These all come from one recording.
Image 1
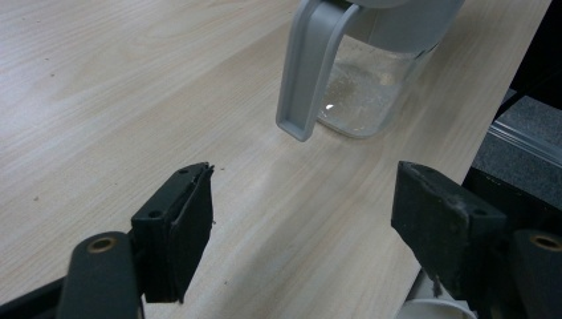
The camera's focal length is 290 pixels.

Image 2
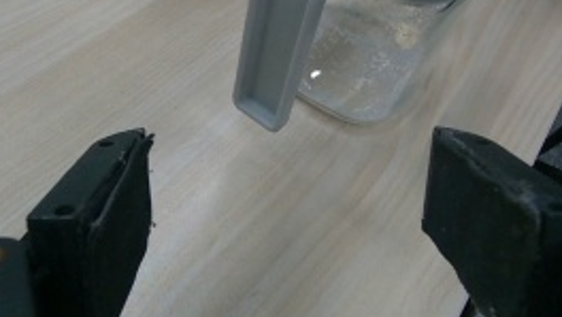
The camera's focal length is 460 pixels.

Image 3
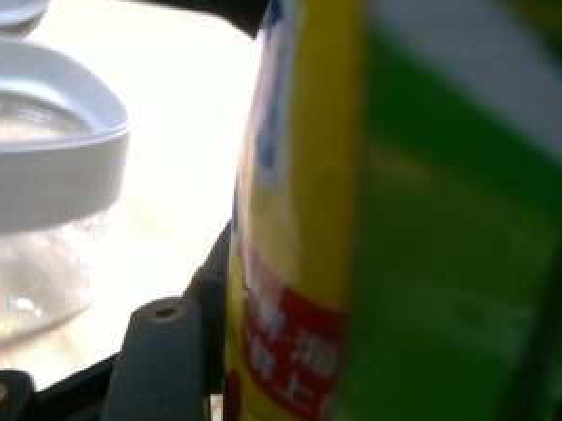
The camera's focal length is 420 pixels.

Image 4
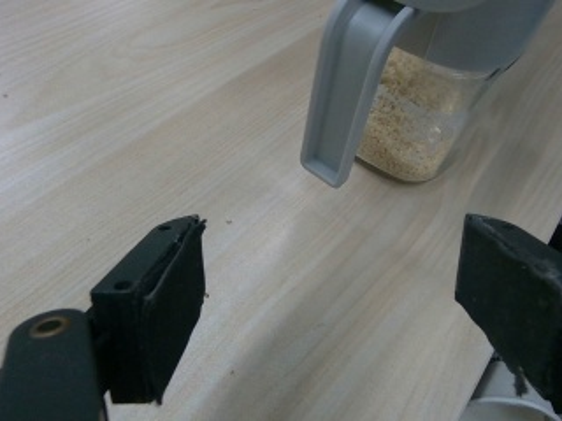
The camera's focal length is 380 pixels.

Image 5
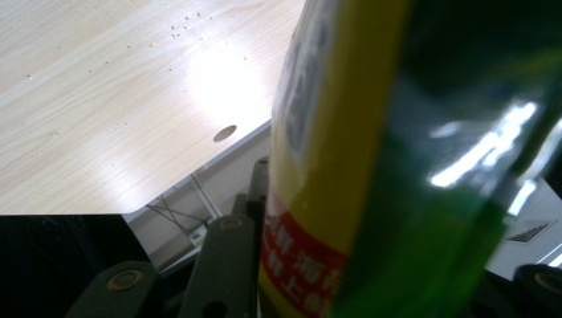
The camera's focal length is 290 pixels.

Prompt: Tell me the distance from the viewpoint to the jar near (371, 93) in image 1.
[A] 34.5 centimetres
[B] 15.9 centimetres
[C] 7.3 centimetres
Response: [B] 15.9 centimetres

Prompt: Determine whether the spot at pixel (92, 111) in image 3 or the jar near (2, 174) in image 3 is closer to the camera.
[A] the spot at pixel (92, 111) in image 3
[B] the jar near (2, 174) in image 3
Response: [B] the jar near (2, 174) in image 3

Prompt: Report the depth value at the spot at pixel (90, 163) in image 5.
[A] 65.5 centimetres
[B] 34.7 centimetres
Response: [B] 34.7 centimetres

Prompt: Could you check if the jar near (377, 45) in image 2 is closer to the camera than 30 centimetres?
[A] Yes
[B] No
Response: [A] Yes

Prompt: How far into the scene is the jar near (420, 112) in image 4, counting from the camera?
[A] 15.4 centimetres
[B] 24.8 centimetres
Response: [A] 15.4 centimetres

